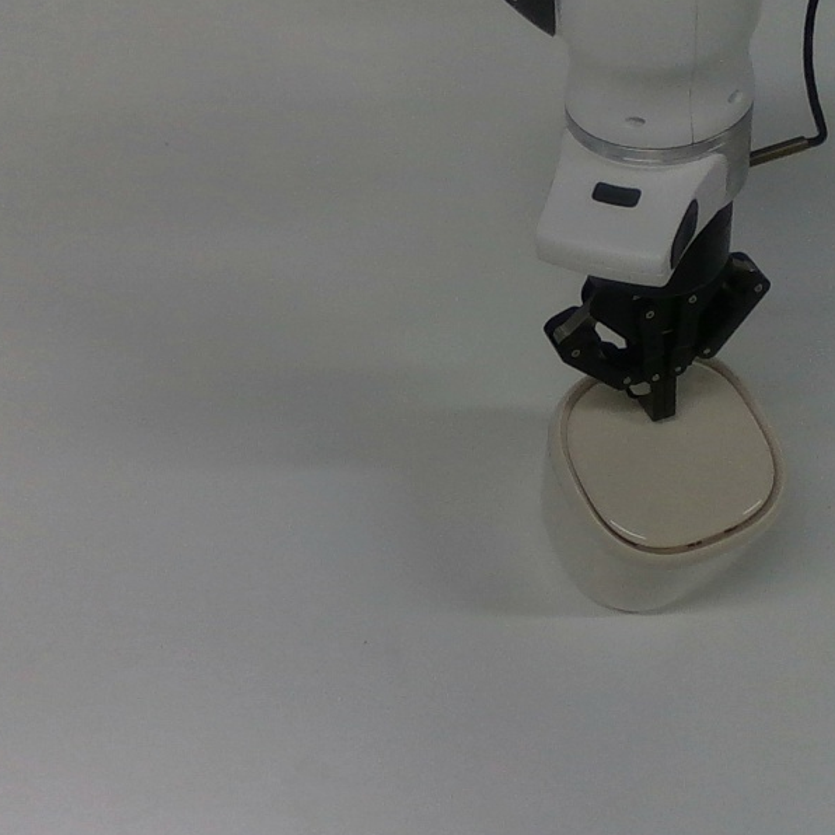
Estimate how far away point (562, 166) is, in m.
0.58
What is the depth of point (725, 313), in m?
0.70
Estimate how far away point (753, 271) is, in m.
0.69
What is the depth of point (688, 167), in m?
0.56
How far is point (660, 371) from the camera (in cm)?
71.3
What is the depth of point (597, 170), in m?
0.57
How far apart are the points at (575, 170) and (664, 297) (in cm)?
9.6
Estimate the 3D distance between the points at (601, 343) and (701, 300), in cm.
6.6
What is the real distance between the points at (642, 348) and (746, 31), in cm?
20.6
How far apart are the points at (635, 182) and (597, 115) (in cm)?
3.5
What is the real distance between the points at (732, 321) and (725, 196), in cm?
13.1
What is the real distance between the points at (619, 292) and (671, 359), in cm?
8.4
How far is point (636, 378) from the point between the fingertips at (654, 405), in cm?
4.3
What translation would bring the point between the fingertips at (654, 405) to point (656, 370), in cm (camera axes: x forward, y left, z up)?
-4.4, 0.6, 2.2
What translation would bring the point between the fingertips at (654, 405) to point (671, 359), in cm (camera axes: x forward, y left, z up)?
-4.7, -0.2, 2.8
